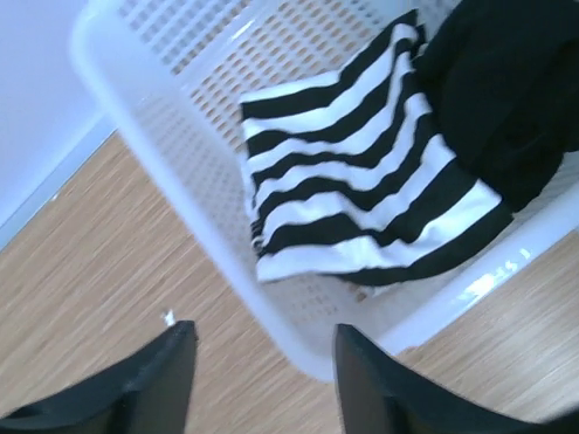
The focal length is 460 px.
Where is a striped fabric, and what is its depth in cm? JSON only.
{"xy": [360, 198], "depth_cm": 30.8}
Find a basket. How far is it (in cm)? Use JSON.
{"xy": [169, 64], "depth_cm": 41.0}
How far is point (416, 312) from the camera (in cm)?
26.0
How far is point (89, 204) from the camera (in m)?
0.466
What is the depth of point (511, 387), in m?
0.327
